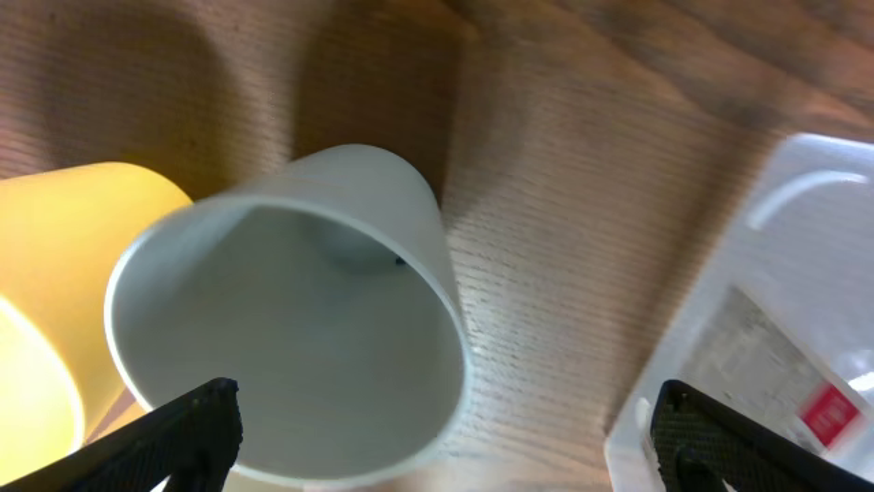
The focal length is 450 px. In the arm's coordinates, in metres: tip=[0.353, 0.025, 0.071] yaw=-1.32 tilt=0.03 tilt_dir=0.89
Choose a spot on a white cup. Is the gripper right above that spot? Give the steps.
White cup: pixel (283, 291)
Where the gripper would land: (440, 368)
Offset right in the image ~ -0.052 m
Offset up in the image ~ -0.003 m
Image right, in the arm's axes = (cos(yaw), sin(yaw)) = (cos(-1.32), sin(-1.32)) = (0.248, -0.969)
Image up, in the arm's axes = (-sin(yaw), cos(yaw)) = (0.969, 0.248)
Move = offset right * image right + offset up * image up = -0.052 * (0.248, -0.969) + (-0.003) * (0.969, 0.248) = (-0.016, 0.050) m
New position = tip + move = (0.353, 0.025) + (-0.016, 0.050) = (0.337, 0.075) m
Length of the move = sqrt((-0.016)**2 + 0.050**2) = 0.052 m
Lined up (within 0.02 m)? 0.052 >= 0.02, so no
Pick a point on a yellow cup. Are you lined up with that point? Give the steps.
Yellow cup: pixel (77, 211)
Where the gripper would land: (440, 368)
Offset right in the image ~ -0.097 m
Offset up in the image ~ 0.030 m
Image right, in the arm's axes = (cos(yaw), sin(yaw)) = (cos(-1.32), sin(-1.32)) = (0.248, -0.969)
Image up, in the arm's axes = (-sin(yaw), cos(yaw)) = (0.969, 0.248)
Move = offset right * image right + offset up * image up = -0.097 * (0.248, -0.969) + 0.030 * (0.969, 0.248) = (0.005, 0.101) m
New position = tip + move = (0.353, 0.025) + (0.005, 0.101) = (0.358, 0.126) m
Length of the move = sqrt(0.005**2 + 0.101**2) = 0.101 m
Lined up (within 0.02 m)? 0.101 >= 0.02, so no
